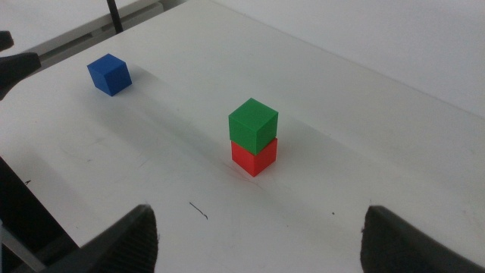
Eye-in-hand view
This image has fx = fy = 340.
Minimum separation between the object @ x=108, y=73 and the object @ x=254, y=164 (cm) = 26.4
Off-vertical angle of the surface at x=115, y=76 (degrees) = 4
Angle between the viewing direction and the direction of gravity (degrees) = 40
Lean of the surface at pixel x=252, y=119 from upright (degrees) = 89
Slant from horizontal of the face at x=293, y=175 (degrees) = 0
